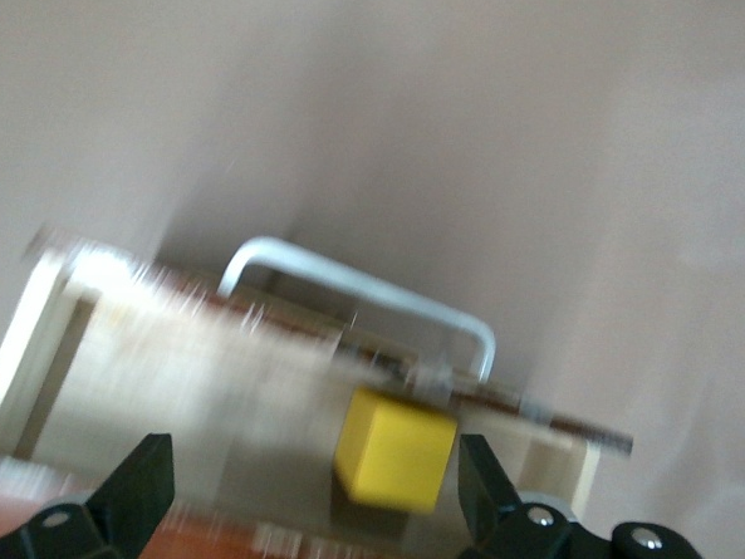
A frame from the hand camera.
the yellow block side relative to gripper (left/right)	right
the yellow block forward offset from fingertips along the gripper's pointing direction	3.7 inches
